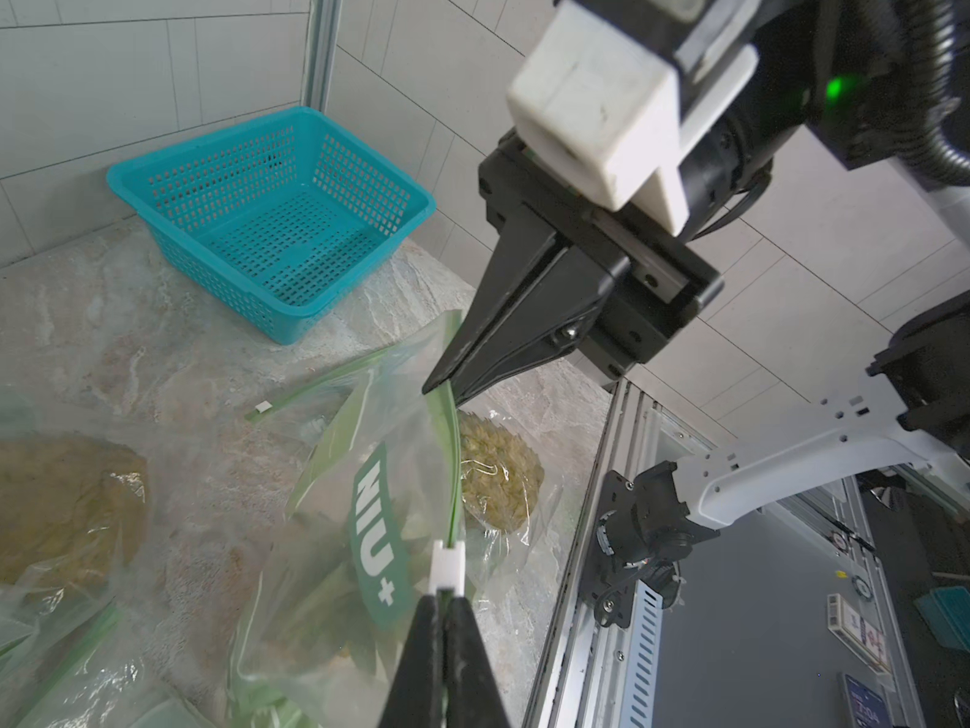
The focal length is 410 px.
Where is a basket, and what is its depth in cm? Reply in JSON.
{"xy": [276, 208], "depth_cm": 63.8}
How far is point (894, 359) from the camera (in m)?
0.312
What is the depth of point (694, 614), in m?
0.542
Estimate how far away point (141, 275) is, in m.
0.491
